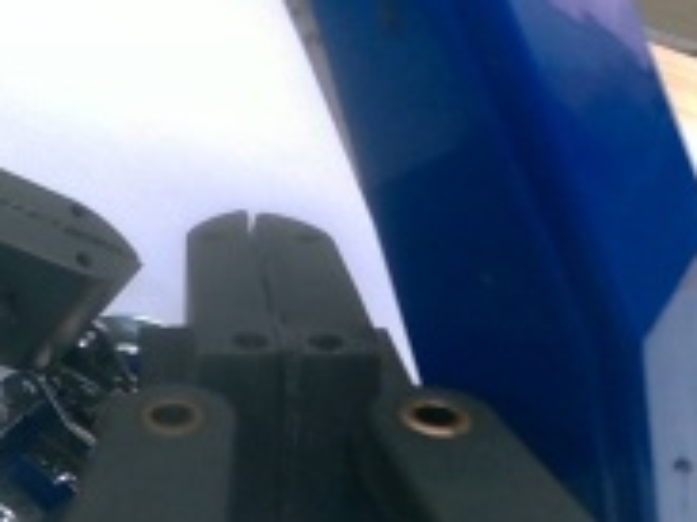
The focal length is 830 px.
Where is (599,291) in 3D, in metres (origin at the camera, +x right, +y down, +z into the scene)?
(0.020, 0.002, 0.073)

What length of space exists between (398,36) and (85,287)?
0.213 feet

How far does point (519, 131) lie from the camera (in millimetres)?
69

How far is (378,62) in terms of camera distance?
72mm

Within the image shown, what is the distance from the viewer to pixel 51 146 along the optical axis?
0.701ft

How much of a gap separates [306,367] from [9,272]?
0.060 m

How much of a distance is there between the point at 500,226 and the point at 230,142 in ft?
0.546

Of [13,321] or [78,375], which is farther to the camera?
[78,375]

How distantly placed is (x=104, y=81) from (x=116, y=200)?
0.056m

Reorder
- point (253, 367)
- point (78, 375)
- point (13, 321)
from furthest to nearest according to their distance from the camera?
point (78, 375) → point (13, 321) → point (253, 367)

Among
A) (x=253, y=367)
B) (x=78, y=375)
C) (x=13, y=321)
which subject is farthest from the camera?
(x=78, y=375)

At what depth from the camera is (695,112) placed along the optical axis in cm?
33.2

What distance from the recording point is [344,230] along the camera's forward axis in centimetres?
21.2

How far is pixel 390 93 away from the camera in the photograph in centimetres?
7.2

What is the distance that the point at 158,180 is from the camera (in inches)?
8.34

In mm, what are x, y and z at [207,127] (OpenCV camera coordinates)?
(-40, -38, 232)

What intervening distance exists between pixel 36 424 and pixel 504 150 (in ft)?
0.312

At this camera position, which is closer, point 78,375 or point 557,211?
point 557,211

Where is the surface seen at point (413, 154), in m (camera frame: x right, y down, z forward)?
(0.005, -0.009, 0.073)

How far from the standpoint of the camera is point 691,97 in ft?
1.117

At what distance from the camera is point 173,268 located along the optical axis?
19.1cm
